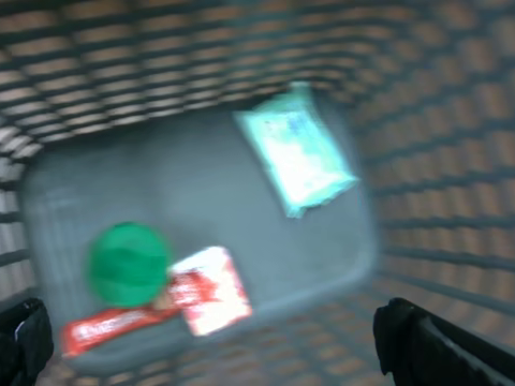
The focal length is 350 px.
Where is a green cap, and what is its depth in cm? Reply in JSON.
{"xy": [130, 253], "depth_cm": 27.2}
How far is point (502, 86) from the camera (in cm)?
22.9
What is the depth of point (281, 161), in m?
0.352
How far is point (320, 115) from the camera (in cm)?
37.3
